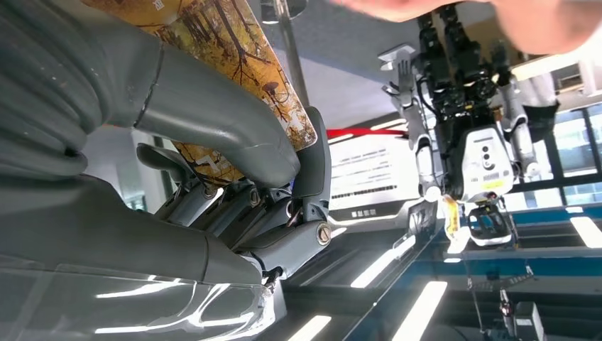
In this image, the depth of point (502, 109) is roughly two hundred thirty-six centimetres.
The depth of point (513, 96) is two hundred thirty-one centimetres.
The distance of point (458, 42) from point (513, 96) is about sixty centimetres.
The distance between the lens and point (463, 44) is two hundred seventeen centimetres.
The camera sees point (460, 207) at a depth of two hundred forty-eight centimetres.
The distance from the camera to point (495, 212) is two hundred forty-three centimetres.
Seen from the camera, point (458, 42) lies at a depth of two hundred seventeen centimetres.
